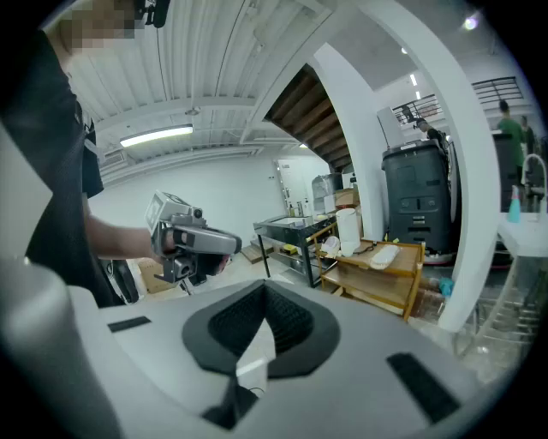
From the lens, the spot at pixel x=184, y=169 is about 288.5 centimetres away.
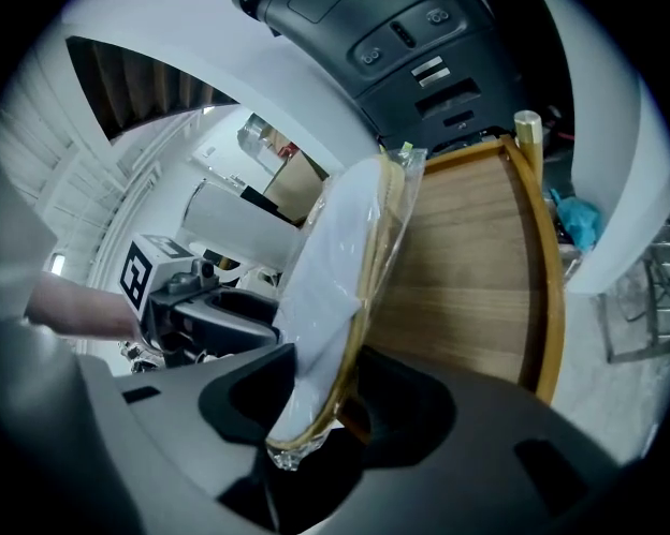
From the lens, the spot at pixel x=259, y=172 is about 285.9 centimetres away.
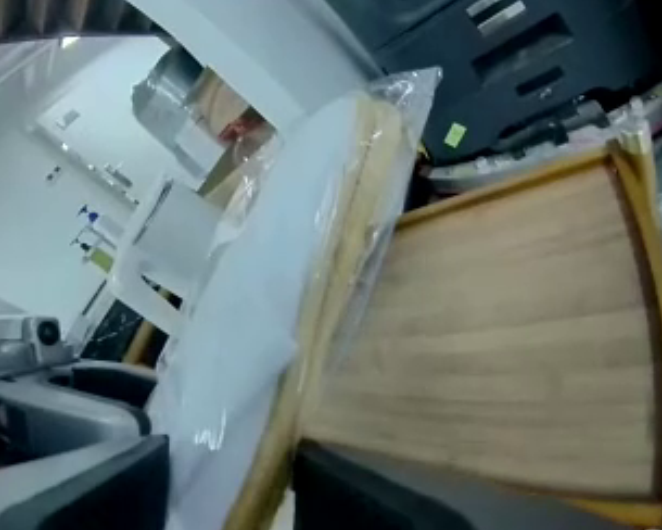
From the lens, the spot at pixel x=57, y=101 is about 250.6 centimetres away.
